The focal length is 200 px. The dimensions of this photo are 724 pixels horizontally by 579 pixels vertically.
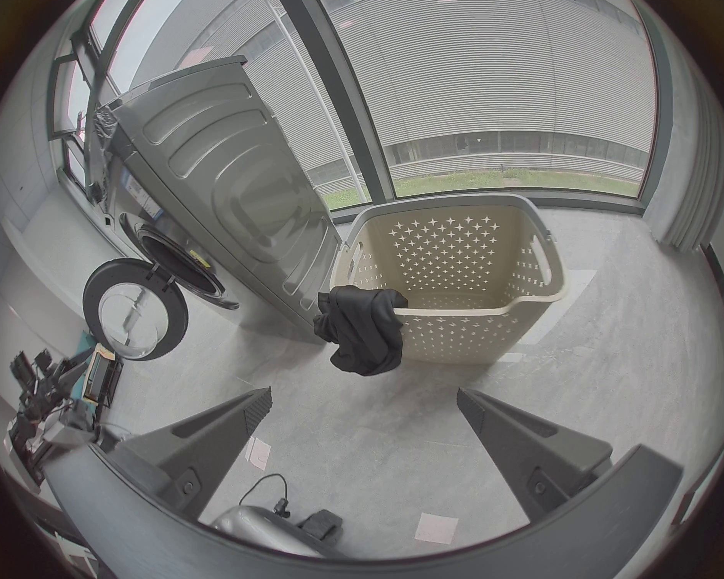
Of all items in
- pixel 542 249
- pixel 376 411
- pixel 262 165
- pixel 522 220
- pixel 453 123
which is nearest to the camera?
pixel 542 249

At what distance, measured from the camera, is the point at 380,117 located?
64.9 centimetres

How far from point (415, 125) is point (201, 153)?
760mm

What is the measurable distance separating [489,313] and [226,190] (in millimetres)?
514

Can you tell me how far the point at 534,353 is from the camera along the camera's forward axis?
427mm

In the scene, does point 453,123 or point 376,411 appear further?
point 453,123

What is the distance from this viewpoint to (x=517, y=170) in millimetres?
663

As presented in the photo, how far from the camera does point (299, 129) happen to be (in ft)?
2.373

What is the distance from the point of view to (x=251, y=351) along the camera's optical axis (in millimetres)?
791

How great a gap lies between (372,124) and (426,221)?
23.00 inches

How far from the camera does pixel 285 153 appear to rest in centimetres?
45.9

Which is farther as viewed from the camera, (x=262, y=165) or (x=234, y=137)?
(x=262, y=165)

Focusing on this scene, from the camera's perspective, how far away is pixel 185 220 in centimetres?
26.4

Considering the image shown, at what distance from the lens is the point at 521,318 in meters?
0.243

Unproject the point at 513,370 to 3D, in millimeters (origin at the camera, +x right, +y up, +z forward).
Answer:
(402, -213, 429)

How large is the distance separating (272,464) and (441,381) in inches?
23.48

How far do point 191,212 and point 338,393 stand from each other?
23.18 inches

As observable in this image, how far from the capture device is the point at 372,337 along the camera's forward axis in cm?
32.2

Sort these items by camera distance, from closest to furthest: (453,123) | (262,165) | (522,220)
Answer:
(522,220) < (262,165) < (453,123)

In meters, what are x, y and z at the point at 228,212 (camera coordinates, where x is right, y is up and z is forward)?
(-0.269, 0.156, 0.340)

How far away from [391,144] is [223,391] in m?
1.311

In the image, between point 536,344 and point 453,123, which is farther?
point 453,123

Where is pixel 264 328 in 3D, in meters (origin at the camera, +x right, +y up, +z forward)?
(-0.382, -0.155, 0.728)
